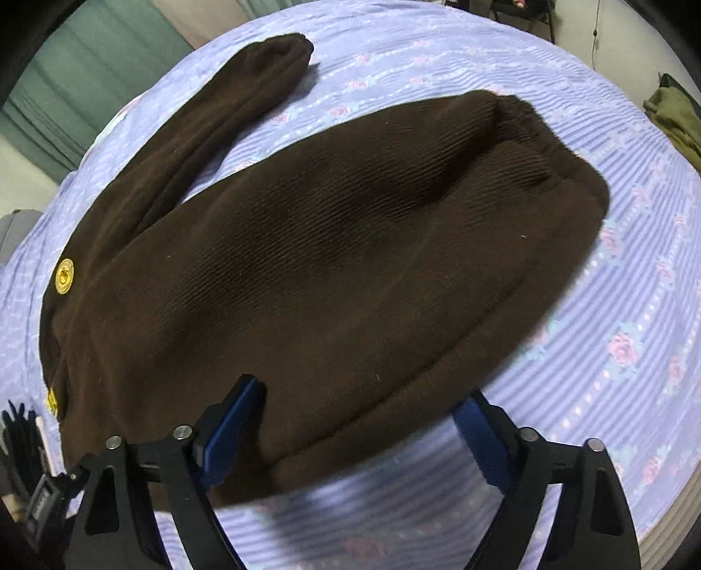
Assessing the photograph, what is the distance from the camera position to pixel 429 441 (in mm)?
104

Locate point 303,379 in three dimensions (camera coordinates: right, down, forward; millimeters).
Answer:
(-19, 29, 96)

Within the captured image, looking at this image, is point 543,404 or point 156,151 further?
point 156,151

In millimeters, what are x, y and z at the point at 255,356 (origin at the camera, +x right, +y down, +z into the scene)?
(-43, 23, 111)

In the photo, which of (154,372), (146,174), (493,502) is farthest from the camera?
(146,174)

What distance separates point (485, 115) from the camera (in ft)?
0.322

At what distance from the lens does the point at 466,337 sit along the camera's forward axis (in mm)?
88

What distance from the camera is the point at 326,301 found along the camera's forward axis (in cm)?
10.9

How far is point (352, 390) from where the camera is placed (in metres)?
0.087

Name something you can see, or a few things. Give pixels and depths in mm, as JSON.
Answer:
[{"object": "gathered cuff", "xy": [539, 136], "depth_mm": 93}]

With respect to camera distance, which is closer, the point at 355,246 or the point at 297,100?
the point at 355,246

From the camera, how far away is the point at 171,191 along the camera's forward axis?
0.179 m

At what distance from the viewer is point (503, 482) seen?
0.057 metres

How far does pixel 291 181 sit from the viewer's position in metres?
0.109

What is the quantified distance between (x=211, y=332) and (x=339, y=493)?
9.8 cm

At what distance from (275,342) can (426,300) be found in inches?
2.49

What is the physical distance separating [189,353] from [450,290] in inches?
4.81

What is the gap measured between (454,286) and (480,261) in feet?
0.048
